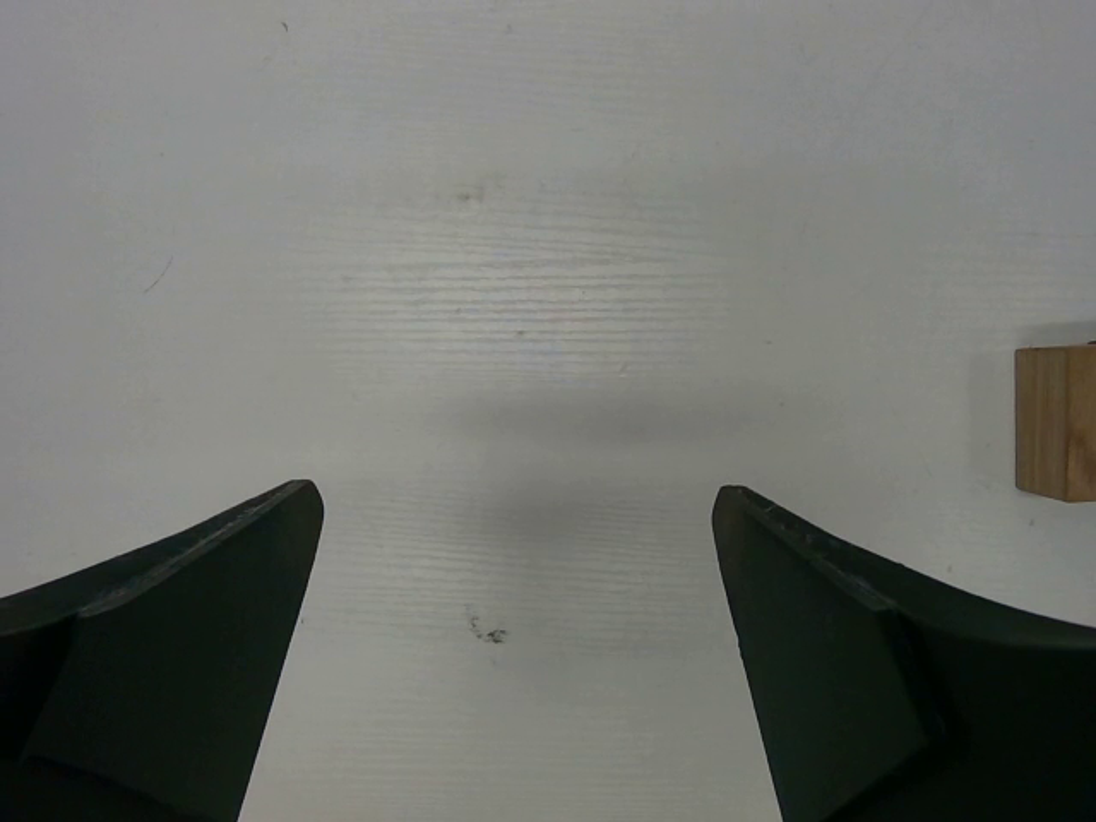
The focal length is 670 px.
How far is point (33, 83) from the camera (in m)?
0.277
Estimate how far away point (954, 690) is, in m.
0.063
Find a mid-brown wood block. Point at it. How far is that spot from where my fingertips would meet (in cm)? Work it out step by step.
Where the fingertips would meet: at (516, 498), depth ≈ 14.9 cm
Mid-brown wood block: at (1055, 377), depth ≈ 25.3 cm
Forward = object depth - fingertip depth = 25.3 - 14.9 = 10.4 cm
Right of the fingertips ≈ 20.2 cm
Down from the fingertips ≈ -3.4 cm
Total distance = √(forward² + right² + down²) = √(10.4² + 20.2² + (-3.4)²) = 23.0 cm
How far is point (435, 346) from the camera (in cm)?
28.0
